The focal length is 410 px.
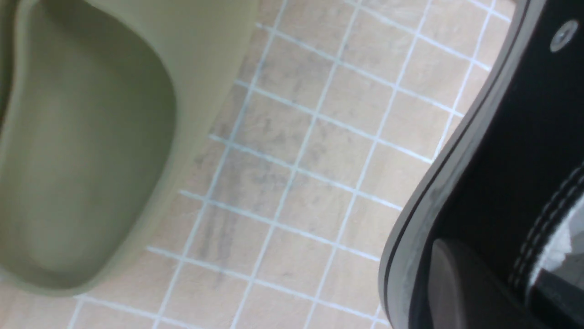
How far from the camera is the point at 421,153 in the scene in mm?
299

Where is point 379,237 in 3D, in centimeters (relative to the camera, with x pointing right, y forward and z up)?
(5.6, 29.5, -4.6)

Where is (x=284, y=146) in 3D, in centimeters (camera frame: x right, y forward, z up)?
(-1.1, 28.0, 1.7)

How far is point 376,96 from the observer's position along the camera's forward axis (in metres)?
0.29

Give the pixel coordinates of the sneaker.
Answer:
(502, 151)

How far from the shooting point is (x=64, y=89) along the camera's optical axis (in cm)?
23.1

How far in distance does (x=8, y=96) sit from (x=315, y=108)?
175 millimetres

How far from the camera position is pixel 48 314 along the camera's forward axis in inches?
9.90

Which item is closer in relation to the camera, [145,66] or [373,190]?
[145,66]

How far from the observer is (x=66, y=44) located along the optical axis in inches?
8.98

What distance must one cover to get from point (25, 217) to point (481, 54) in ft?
1.03

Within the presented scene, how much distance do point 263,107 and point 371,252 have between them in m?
0.13

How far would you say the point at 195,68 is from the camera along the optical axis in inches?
8.31

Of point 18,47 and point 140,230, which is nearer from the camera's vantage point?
point 18,47

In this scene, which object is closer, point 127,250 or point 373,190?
point 127,250

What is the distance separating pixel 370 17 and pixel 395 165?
0.10m

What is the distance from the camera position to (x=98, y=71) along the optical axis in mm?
239

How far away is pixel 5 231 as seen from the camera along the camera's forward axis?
8.85 inches
